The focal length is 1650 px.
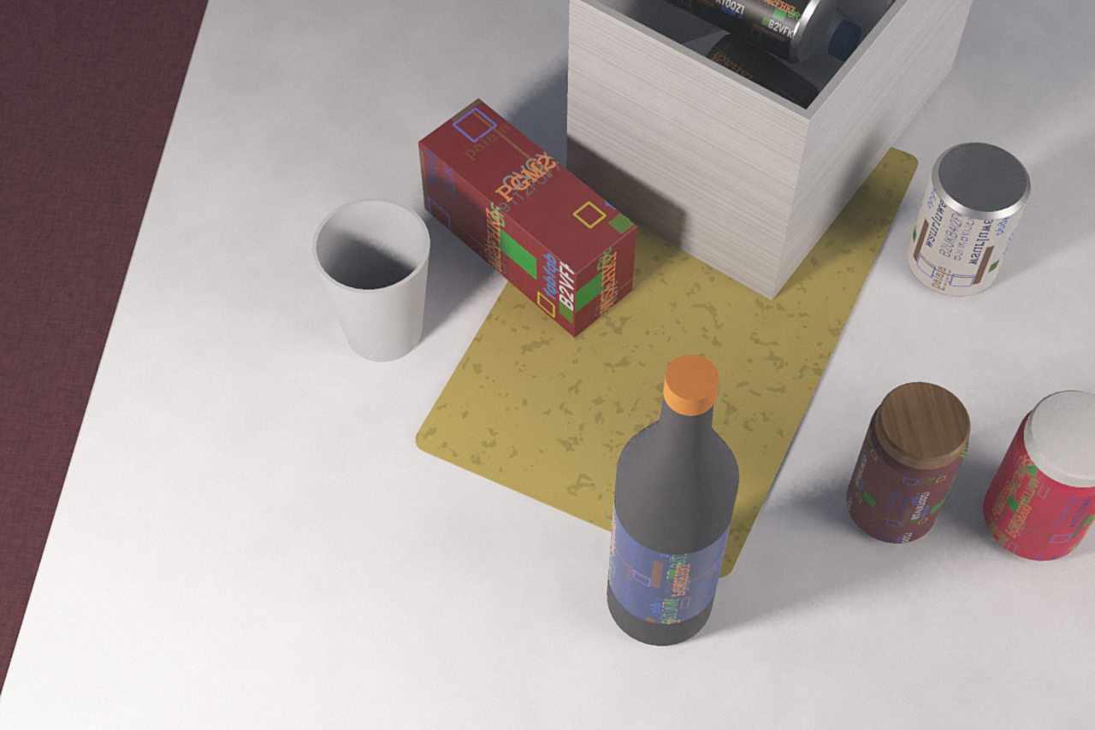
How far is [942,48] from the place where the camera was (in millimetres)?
1367

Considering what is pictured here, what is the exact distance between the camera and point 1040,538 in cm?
116.1

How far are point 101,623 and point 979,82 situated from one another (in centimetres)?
85.7

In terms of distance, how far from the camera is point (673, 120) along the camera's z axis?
121.9 centimetres

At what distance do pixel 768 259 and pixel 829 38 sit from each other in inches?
7.55

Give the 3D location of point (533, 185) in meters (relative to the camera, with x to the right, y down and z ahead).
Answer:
(-0.011, -0.138, 1.263)

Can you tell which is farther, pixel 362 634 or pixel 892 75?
pixel 892 75

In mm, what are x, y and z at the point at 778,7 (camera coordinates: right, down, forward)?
(167, -259, 1194)

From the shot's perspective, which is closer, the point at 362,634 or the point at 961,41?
the point at 362,634

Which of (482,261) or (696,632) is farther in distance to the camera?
(482,261)

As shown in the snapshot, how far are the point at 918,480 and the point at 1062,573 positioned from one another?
0.529ft

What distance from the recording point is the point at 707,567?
1.064 m

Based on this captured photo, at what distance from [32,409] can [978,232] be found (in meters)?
1.275

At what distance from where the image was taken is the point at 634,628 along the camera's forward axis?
1.147m

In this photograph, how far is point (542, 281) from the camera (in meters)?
1.272

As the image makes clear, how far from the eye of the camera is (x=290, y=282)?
1.324 meters

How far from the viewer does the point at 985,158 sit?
1252mm

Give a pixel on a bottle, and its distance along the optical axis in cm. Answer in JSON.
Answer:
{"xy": [671, 513], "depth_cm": 99.4}

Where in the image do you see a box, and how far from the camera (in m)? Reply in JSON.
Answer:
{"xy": [528, 216], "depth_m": 1.247}
